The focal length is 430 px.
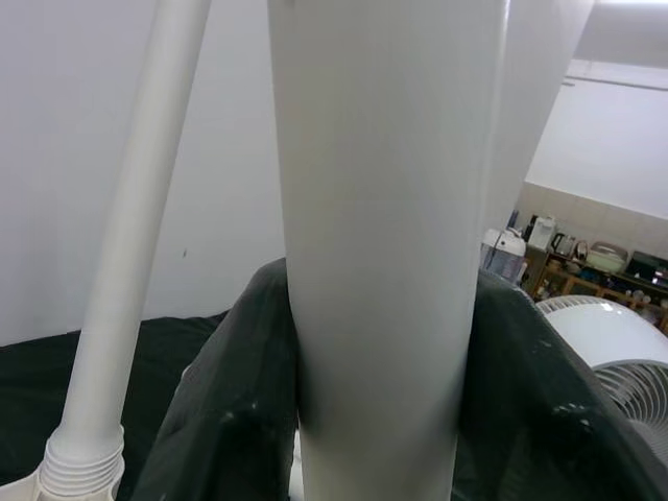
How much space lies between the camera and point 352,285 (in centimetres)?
6.1

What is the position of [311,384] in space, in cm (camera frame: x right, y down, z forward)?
(-0.5, 2.3, 7.0)

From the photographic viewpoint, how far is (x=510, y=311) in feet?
0.218

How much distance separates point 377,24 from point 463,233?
0.099 feet

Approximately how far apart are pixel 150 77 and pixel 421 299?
26.5 centimetres

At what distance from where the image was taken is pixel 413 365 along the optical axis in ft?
0.211

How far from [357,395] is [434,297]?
2.0 centimetres

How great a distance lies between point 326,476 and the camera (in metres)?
0.078

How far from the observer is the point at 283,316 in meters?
0.069

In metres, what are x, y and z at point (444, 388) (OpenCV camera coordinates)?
(0.017, 0.023, 0.068)

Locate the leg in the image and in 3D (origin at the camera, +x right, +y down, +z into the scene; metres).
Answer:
(380, 261), at (0.006, 0.002, 0.060)

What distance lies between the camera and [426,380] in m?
0.066

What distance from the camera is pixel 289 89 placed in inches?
2.37

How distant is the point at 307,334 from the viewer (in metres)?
0.067

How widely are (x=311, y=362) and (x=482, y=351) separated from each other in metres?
0.027
